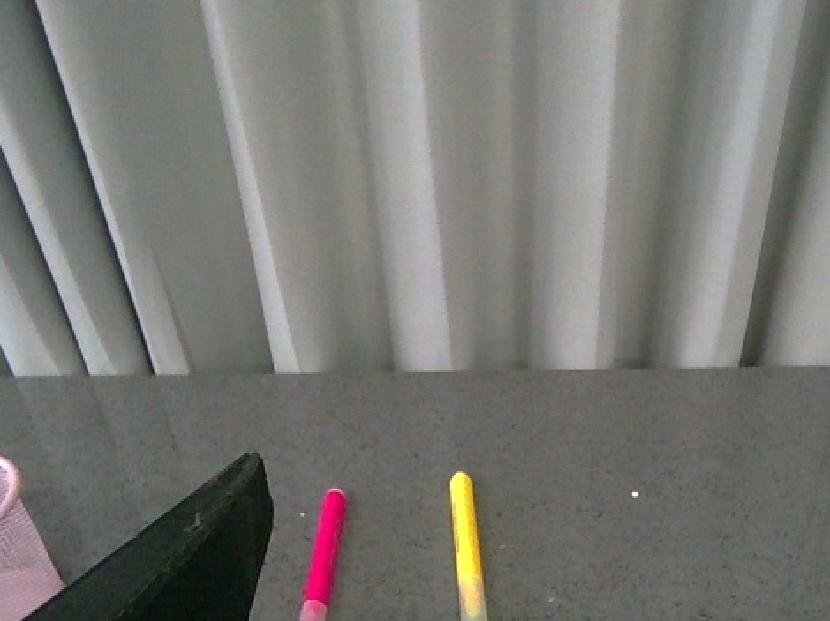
To be level with the pink pen, the gripper must still advance 0.225 metres.
Aligning the claw with the pink pen in the gripper's frame takes 0.114 metres left and 0.286 metres down.
